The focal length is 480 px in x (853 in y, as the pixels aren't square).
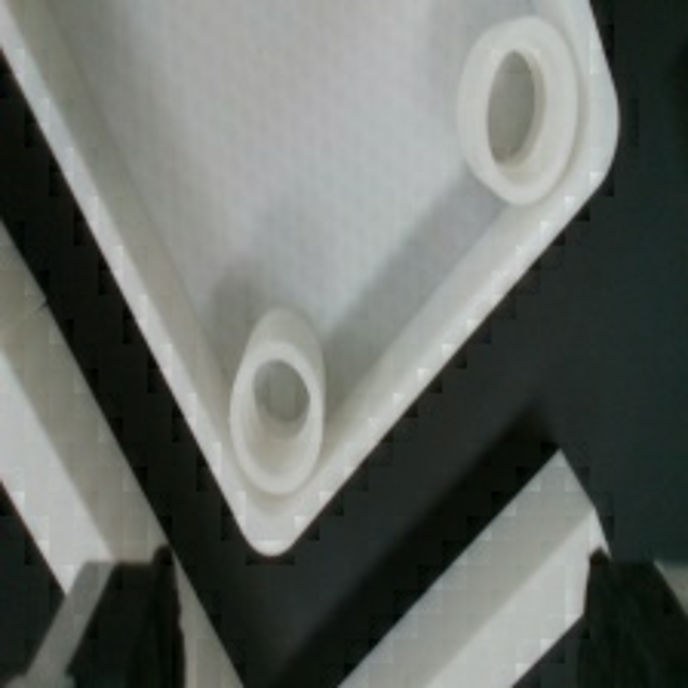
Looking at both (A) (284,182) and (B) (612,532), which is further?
(B) (612,532)

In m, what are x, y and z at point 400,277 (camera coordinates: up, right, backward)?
(0.013, 0.020, -0.191)

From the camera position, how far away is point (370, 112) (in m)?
0.18

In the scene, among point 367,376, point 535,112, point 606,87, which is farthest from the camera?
point 367,376

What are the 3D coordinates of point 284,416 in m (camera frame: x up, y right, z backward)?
(-0.018, -0.027, -0.199)

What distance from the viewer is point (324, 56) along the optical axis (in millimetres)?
177

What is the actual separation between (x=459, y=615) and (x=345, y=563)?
0.05 m

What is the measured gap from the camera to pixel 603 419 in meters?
0.21

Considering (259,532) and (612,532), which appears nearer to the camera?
(259,532)

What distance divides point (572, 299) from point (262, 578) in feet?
0.48

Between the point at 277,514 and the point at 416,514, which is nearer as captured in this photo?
the point at 277,514

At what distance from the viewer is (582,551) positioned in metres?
0.19

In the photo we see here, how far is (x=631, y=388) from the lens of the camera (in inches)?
8.09

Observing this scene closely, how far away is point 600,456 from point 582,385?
0.02m

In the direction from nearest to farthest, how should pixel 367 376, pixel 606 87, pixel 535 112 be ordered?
1. pixel 606 87
2. pixel 535 112
3. pixel 367 376

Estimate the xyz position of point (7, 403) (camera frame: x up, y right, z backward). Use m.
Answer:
(-0.012, -0.115, -0.163)

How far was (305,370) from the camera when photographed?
170 mm

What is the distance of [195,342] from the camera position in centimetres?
18.6

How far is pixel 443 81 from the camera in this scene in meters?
0.18

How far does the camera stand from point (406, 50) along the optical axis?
0.18 meters

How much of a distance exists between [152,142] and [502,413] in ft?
0.49

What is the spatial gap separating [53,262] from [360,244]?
0.12 meters

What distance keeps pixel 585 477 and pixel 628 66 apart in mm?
96
